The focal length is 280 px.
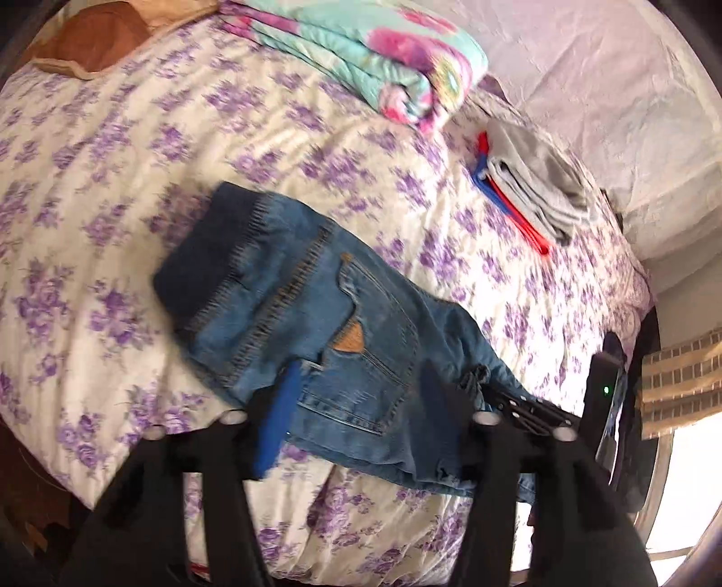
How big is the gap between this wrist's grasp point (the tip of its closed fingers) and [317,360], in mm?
55

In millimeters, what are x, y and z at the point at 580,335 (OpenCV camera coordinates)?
(487, 83, 464)

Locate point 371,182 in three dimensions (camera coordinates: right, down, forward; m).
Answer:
(0.014, -0.125, 0.283)

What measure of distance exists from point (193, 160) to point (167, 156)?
0.030m

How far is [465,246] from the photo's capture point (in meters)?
0.339

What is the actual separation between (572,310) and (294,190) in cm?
58.1

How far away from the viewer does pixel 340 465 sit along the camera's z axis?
0.190 metres

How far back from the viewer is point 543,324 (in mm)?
381

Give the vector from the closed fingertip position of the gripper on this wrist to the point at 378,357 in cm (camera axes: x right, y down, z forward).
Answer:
(1.5, 1.1, 7.9)

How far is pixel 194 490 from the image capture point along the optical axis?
13.3cm

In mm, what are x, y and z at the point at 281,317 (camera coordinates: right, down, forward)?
(-49, 13, 171)

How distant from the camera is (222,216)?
17.4cm

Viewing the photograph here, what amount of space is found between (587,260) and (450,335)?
624 mm

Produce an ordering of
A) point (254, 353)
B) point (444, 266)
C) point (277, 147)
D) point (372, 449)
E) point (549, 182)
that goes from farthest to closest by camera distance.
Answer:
point (549, 182) > point (444, 266) > point (277, 147) > point (372, 449) > point (254, 353)

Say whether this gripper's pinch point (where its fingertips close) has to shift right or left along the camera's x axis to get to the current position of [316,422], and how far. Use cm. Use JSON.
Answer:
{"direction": "left", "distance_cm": 2.8}

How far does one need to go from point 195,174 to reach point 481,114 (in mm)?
626

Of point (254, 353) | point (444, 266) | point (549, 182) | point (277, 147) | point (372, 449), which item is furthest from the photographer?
point (549, 182)

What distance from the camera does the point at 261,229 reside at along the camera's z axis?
180 mm

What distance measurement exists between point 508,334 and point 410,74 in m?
0.384

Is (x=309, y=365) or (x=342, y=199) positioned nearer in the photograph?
(x=309, y=365)

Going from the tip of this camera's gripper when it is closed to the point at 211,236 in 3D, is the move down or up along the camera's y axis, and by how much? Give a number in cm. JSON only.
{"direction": "up", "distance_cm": 7.7}

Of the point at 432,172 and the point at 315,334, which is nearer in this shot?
the point at 315,334

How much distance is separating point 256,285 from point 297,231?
50mm

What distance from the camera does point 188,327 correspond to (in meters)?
0.148

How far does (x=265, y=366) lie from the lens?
0.526 ft

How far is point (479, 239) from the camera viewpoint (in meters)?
0.359

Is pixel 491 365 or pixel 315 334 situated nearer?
pixel 315 334
